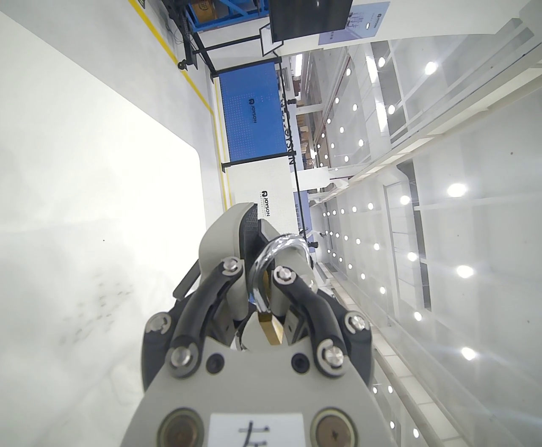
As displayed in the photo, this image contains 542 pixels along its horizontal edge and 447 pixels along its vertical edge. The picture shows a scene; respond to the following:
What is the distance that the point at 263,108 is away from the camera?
315.7 cm

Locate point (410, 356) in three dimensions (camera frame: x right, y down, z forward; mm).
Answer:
(4308, 3868, 5582)

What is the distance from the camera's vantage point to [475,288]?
3755 mm

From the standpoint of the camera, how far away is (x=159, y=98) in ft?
5.576

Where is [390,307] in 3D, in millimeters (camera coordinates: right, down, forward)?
(4166, 2716, 6449)

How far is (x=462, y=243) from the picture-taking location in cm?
393.4

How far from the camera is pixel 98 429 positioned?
0.747 ft

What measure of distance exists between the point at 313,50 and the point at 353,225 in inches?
235.34

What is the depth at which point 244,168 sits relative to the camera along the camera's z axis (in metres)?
3.339

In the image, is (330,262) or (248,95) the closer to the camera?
(248,95)

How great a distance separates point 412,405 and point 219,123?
8144 mm

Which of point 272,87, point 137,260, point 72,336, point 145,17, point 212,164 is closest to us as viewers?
point 72,336

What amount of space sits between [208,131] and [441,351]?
7029mm

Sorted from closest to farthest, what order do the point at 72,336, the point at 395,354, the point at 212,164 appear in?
the point at 72,336 → the point at 212,164 → the point at 395,354

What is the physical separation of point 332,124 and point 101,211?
835.0 centimetres

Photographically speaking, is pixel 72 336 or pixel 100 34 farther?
pixel 100 34

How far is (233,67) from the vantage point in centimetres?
315.0

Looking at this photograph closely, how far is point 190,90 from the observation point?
2.349m

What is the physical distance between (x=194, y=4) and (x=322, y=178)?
17.417ft

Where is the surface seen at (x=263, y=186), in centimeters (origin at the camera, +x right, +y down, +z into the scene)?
(0.1, -61.1, 330.1)

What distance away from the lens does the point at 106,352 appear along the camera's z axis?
0.256 meters

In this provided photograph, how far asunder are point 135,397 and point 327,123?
337.21 inches
